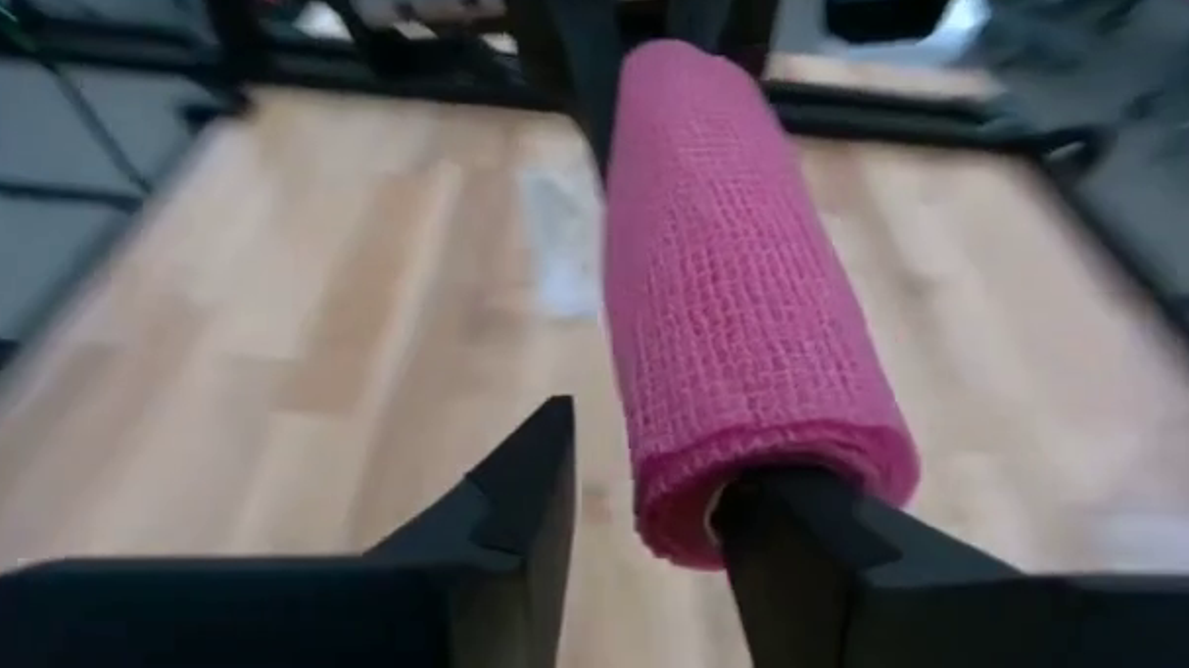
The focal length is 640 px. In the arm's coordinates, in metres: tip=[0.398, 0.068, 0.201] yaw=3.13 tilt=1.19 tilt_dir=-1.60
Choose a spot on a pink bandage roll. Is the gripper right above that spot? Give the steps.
Pink bandage roll: pixel (749, 373)
Where the gripper would land: (643, 424)
Gap right in the image ≈ 0.008 m
Gap up in the image ≈ -0.016 m (measured in the arm's xy plane; from this camera angle, the point appears above the landing spot)
Image right, in the arm's axes = (cos(yaw), sin(yaw)) = (cos(3.13), sin(3.13)) = (-1.000, 0.012)
Image up, in the arm's axes = (-sin(yaw), cos(yaw)) = (-0.012, -1.000)
Move = gap right × image right + gap up × image up = 0.008 × (-1.000, 0.012) + (-0.016) × (-0.012, -1.000) = (-0.008, 0.016) m
Target = tip + move = (0.398, 0.068) + (-0.008, 0.016) = (0.390, 0.084) m
Length of the move = √((-0.008)² + 0.016²) = 0.018 m
Lined up (within 0.02 m)? 0.018 < 0.02, so yes
